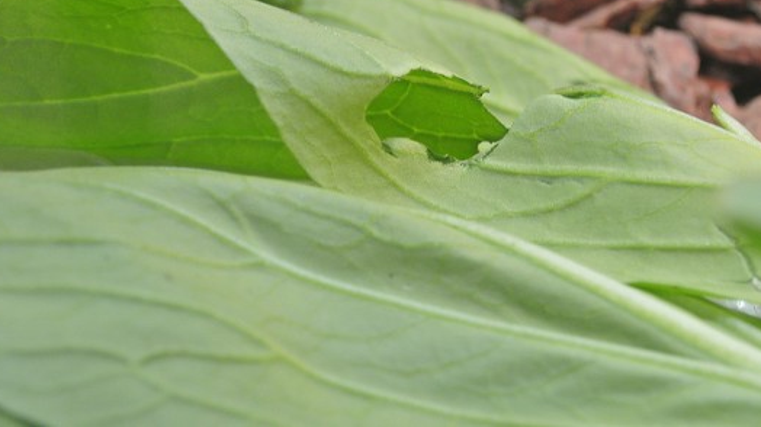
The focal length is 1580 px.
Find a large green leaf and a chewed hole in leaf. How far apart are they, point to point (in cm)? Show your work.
Large green leaf: at (452, 37), depth ≈ 29.3 cm
Chewed hole in leaf: at (434, 115), depth ≈ 21.9 cm
Gap across the image ≈ 1.5 cm
Depth gap = 29.3 − 21.9 = 7.4 cm
Distance = √(gap across the image² + depth gap²) = √(1.5² + 7.4²) = 7.6 cm
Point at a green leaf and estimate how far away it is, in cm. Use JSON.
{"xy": [532, 172], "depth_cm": 21.0}
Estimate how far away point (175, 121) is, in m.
0.215
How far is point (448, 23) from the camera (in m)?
0.296
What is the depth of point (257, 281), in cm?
19.1
